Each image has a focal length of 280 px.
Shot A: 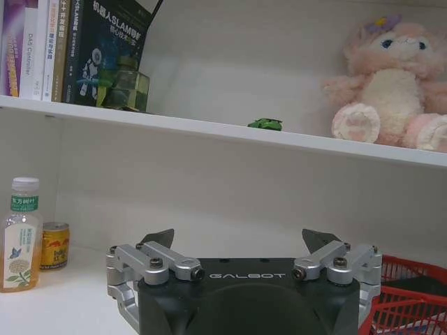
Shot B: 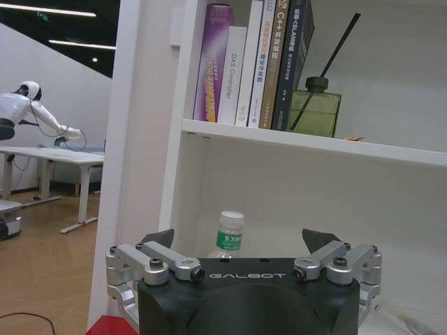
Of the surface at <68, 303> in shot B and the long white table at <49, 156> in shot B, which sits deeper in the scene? the long white table at <49, 156> in shot B
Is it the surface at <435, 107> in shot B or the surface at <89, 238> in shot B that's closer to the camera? the surface at <435, 107> in shot B
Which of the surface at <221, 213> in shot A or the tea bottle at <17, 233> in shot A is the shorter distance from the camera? the tea bottle at <17, 233> in shot A
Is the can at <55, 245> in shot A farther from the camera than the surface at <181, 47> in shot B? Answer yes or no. yes
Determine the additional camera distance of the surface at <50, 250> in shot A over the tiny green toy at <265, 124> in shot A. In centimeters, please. 11.2 cm
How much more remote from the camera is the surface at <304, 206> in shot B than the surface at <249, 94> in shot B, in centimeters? 18.5 cm
